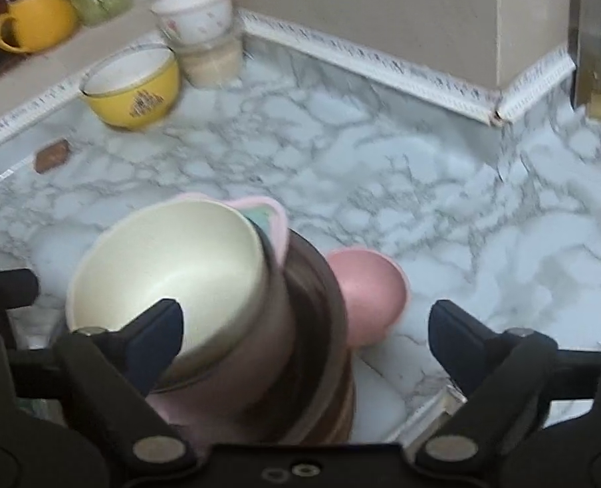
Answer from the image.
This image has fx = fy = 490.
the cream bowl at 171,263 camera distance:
0.299 meters
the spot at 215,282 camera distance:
0.292 meters
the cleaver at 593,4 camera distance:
0.395 meters
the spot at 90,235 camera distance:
0.473 meters
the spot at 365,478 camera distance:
0.056 meters
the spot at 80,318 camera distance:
0.247 meters
